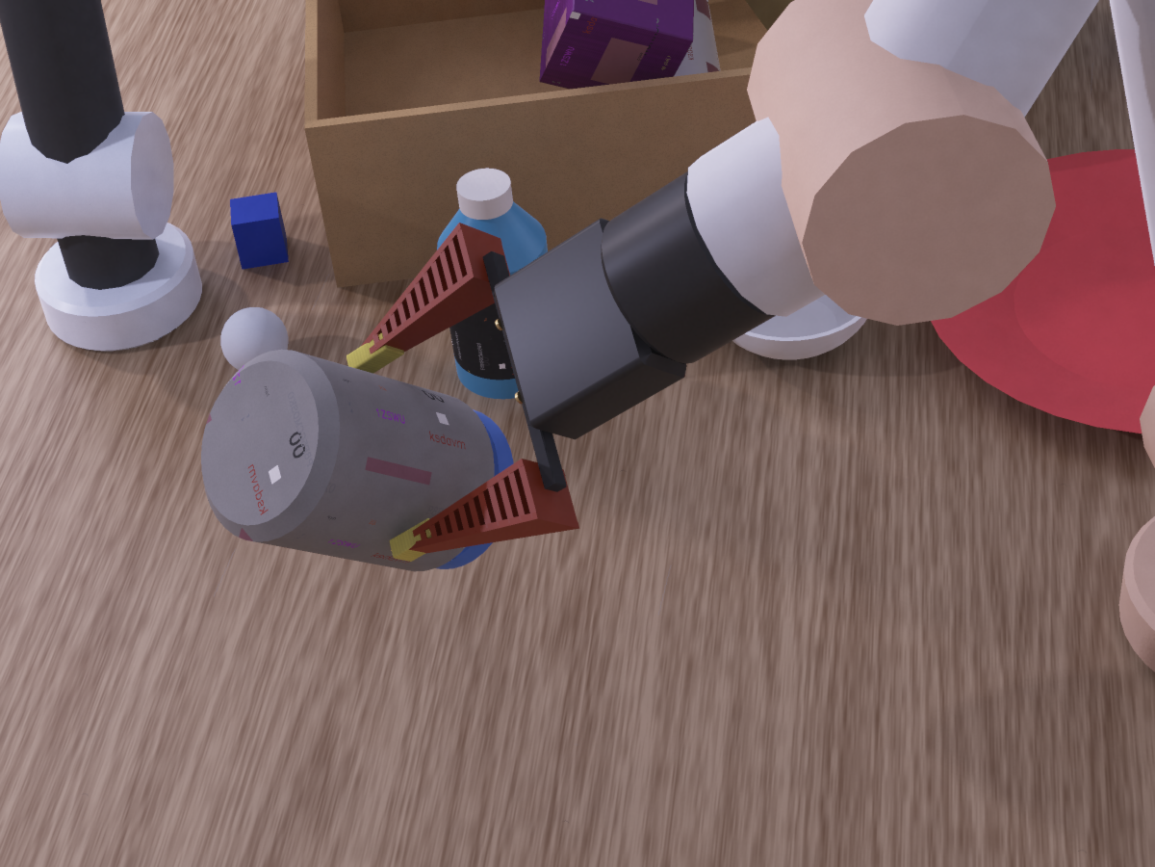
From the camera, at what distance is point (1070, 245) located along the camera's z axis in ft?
4.22

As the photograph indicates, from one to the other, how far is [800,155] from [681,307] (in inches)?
3.29

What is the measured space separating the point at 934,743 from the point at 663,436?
10.24 inches

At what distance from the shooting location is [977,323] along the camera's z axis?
4.030ft

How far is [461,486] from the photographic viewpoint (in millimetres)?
905

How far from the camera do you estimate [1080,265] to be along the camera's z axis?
1272 mm

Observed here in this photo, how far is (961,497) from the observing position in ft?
3.75

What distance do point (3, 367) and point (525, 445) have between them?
0.34 m

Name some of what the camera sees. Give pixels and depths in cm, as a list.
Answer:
- jar [342, 459]: 84.8 cm

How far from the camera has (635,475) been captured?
3.862ft

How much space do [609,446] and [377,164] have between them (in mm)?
227

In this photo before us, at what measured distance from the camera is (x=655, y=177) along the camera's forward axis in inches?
50.71

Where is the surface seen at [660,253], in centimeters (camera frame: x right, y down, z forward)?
(3.1, -6.7, 79.3)

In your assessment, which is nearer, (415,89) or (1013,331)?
(1013,331)

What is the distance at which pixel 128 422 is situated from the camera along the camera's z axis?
4.086ft

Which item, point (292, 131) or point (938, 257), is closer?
point (938, 257)

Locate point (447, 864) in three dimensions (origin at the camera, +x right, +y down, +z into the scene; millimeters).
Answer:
(-61, 203, 995)

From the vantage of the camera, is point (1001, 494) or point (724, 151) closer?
point (724, 151)
